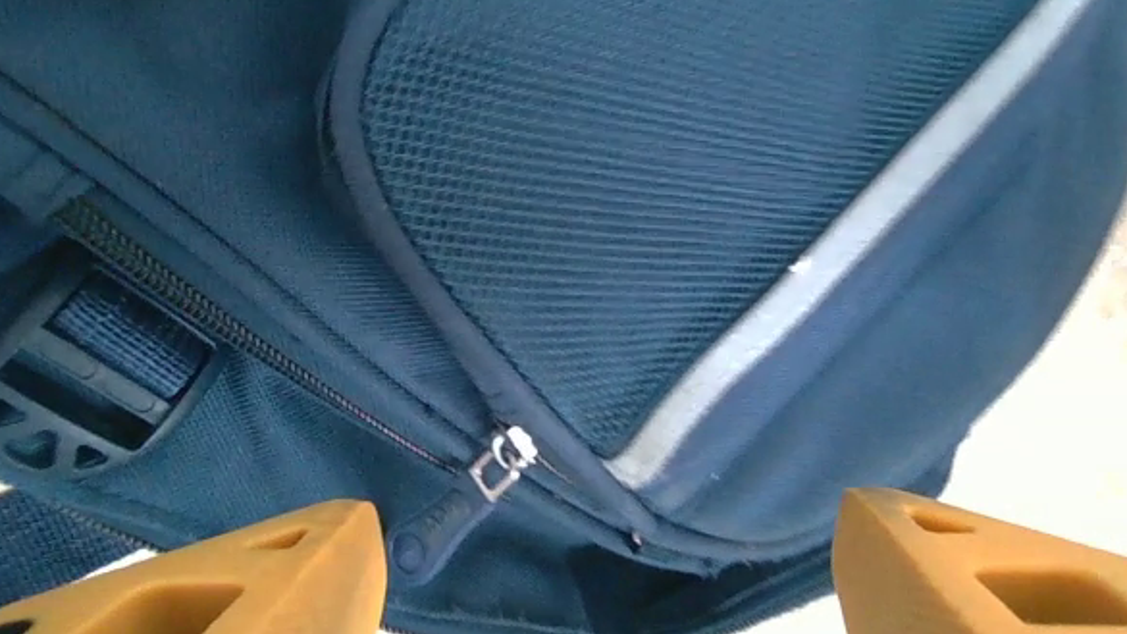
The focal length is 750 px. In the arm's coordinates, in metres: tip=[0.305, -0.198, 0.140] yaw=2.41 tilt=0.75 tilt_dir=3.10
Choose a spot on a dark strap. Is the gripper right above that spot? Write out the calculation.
Dark strap: at (39, 546)
Going straight down, the gripper lands at: (413, 427)
Gap right in the image ≈ -0.059 m
Gap up in the image ≈ -0.029 m
Image right, in the arm's axes = (cos(yaw), sin(yaw)) = (cos(2.41), sin(2.41)) = (-0.744, 0.668)
Image up, in the arm's axes = (-sin(yaw), cos(yaw)) = (-0.668, -0.744)
Move = gap right × image right + gap up × image up = -0.059 × (-0.744, 0.668) + (-0.029) × (-0.668, -0.744) = (0.063, -0.018) m
Target = tip + move = (0.305, -0.198) + (0.063, -0.018) = (0.368, -0.216) m
Distance to move = √(0.063² + (-0.018)²) = 0.066 m
Lined up (within 0.02 m)? 0.066 ≥ 0.02, so no
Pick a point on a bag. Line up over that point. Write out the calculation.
Bag: at (578, 180)
Going straight down, the gripper lands at: (413, 427)
Gap right in the image ≈ 0.020 m
Gap up in the image ≈ 0.046 m
Image right, in the arm's axes = (cos(yaw), sin(yaw)) = (cos(2.41), sin(2.41)) = (-0.744, 0.668)
Image up, in the arm's axes = (-sin(yaw), cos(yaw)) = (-0.668, -0.744)
Move = gap right × image right + gap up × image up = 0.020 × (-0.744, 0.668) + 0.046 × (-0.668, -0.744) = (-0.046, -0.021) m
Target = tip + move = (0.305, -0.198) + (-0.046, -0.021) = (0.259, -0.219) m
Distance to move = √((-0.046)² + (-0.021)²) = 0.051 m
Lined up already (within 0.02 m)? 0.051 ≥ 0.02, so no
